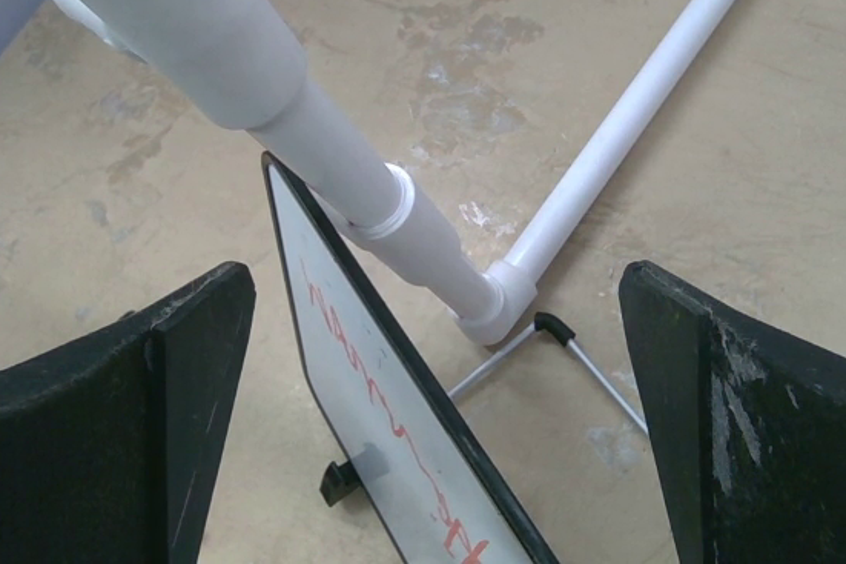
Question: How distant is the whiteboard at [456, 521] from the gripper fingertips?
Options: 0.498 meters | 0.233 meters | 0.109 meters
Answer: 0.109 meters

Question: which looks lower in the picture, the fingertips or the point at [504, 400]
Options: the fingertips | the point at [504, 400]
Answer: the point at [504, 400]

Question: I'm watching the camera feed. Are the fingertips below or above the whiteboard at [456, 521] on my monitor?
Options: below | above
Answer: above

